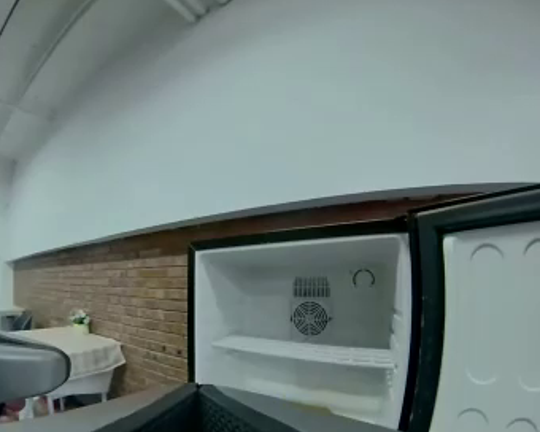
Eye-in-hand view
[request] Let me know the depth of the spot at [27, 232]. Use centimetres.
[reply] 179.2 centimetres.
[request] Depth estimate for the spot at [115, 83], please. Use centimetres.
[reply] 161.2 centimetres.
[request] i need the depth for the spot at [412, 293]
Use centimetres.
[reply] 31.8 centimetres.
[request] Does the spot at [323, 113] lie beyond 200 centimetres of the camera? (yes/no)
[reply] No.
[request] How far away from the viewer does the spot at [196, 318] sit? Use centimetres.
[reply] 44.3 centimetres.
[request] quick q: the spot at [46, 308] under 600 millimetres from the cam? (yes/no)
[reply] No.
